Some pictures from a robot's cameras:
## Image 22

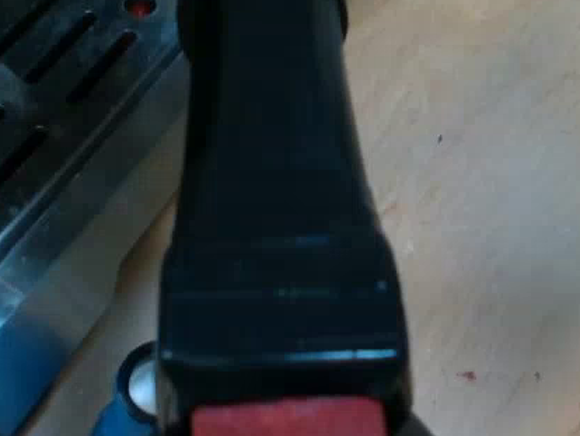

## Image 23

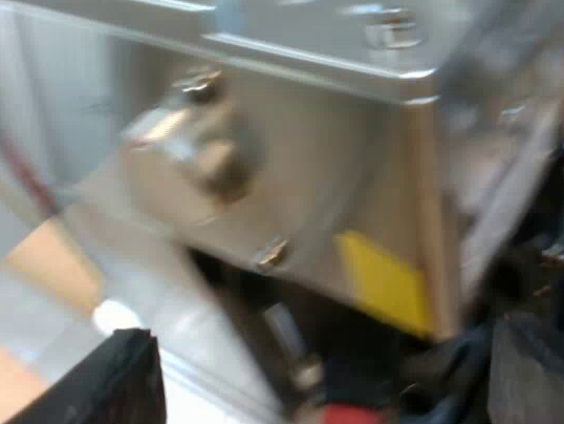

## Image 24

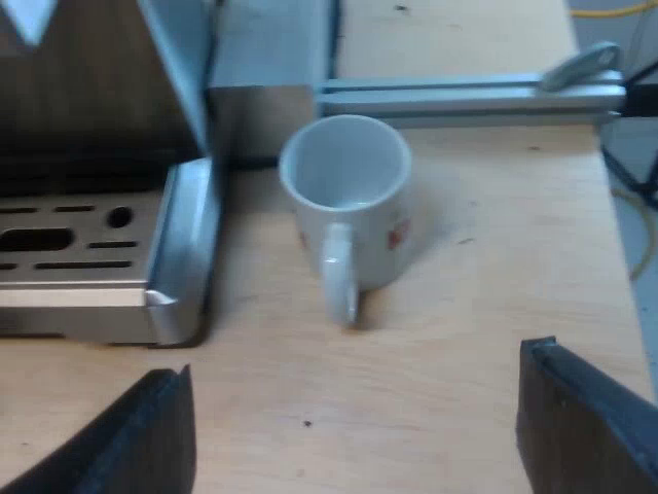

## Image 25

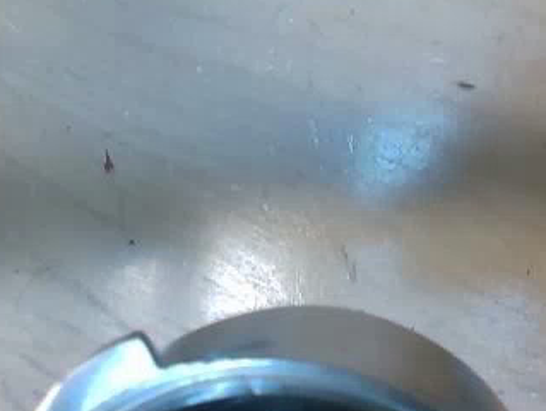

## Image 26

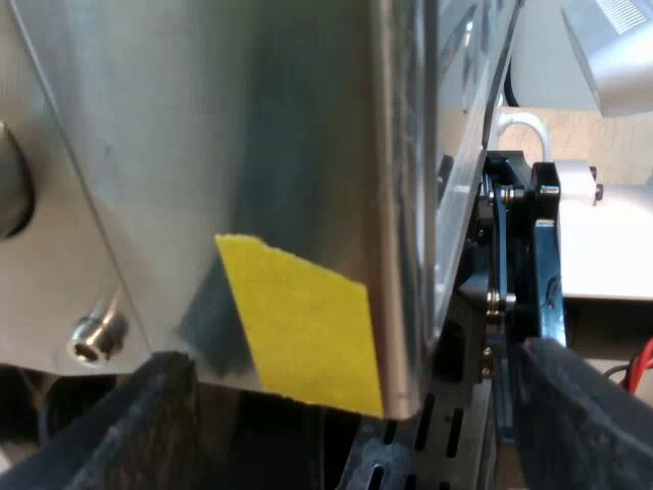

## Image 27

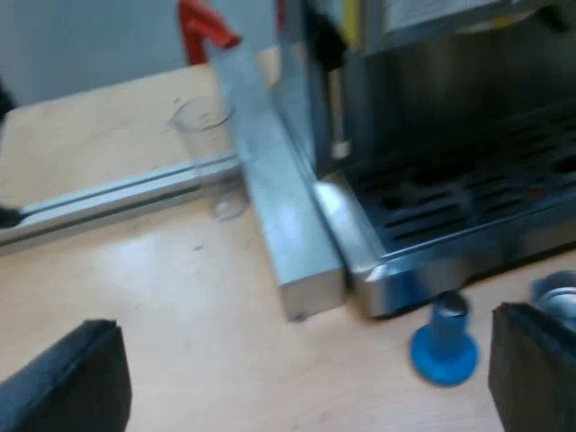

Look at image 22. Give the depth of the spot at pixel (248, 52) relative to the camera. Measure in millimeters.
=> Depth: 111mm.
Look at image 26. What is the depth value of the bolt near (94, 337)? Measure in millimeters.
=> That's 110mm.
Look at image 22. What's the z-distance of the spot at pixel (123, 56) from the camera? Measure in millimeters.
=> 281mm, roughly.
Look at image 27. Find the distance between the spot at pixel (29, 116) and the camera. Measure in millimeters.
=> 730mm or so.
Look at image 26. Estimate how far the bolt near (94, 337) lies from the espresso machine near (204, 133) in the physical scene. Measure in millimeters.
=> Roughly 48mm.
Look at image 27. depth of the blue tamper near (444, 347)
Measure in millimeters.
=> The camera is 385mm from the blue tamper near (444, 347).
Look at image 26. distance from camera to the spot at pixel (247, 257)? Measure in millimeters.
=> 92mm or so.
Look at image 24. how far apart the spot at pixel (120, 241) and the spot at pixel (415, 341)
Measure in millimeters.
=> Somewhere around 208mm.
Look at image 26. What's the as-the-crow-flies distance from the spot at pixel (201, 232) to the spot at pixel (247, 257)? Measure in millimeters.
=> 8mm
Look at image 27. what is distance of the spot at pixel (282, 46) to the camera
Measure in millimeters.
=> Close to 517mm.
